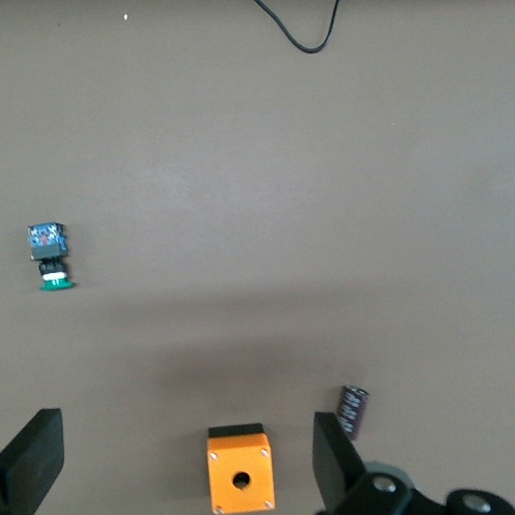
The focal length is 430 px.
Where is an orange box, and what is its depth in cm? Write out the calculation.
Pixel: (241, 475)
Edge pixels: (209, 471), (272, 466)
Size in the image = √((272 − 209)² + (471 − 466)²) = 63 px
Real size ≈ 7.3 cm
Distance from the camera = focal length × real size / size in the image = 430 × 7.3 / 63 = 49.8 cm
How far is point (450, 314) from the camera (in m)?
0.554
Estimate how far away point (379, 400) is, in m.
0.559
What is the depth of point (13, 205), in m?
0.524
